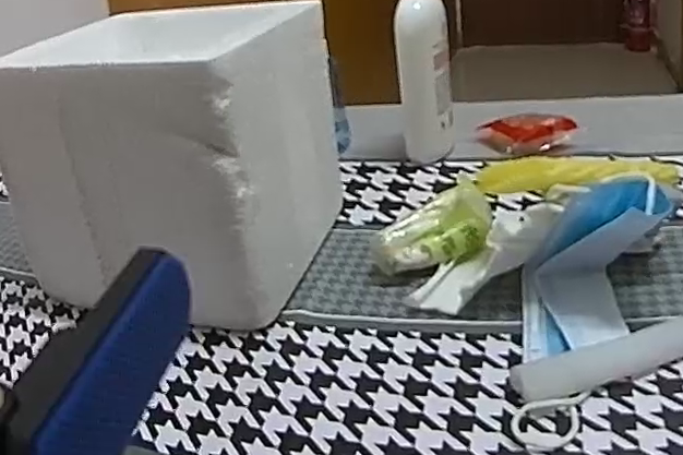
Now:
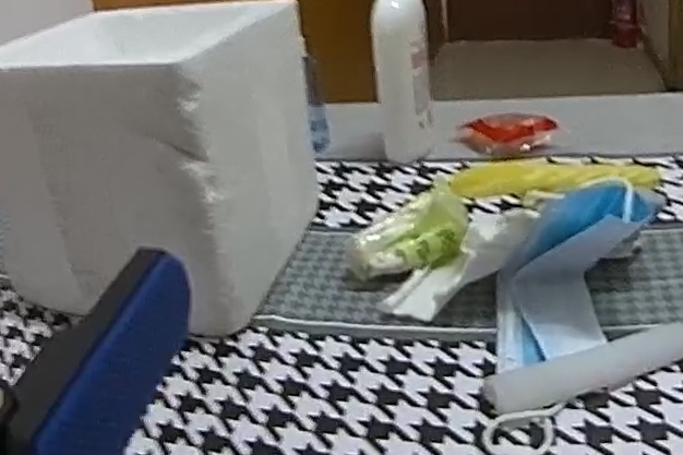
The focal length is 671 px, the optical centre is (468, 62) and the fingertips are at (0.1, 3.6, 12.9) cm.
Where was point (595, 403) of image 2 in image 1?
[619, 392]
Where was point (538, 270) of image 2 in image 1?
[561, 263]
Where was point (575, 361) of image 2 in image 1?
[598, 352]
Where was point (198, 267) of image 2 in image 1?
[217, 264]
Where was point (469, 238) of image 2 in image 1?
[494, 233]
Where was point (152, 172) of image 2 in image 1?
[181, 169]
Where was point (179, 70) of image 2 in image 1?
[210, 67]
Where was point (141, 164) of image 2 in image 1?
[169, 161]
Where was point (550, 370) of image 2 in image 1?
[574, 360]
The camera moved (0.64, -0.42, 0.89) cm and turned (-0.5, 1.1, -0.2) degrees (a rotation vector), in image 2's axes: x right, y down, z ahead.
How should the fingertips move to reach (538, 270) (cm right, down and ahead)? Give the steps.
In image 1: (561, 263)
Lens distortion: too large to triangulate
Estimated depth ≈ 36.3 cm
Right of the camera ≈ 3.9 cm
Down from the camera ≈ 11.6 cm
Offset = (right, down, depth) − fingertips = (3.9, 11.6, 36.3) − (0.1, 3.6, 12.9) = (3.8, 8.0, 23.4) cm
Between the fingers? no
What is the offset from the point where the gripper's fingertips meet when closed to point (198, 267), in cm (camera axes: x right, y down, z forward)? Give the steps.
In image 1: (217, 264)
Lens distortion: too large to triangulate
Estimated depth ≈ 32.3 cm
Right of the camera ≈ -14.3 cm
Down from the camera ≈ 10.9 cm
Offset = (right, down, depth) − fingertips = (-14.3, 10.9, 32.3) − (0.1, 3.6, 12.9) = (-14.4, 7.3, 19.4) cm
Between the fingers? no
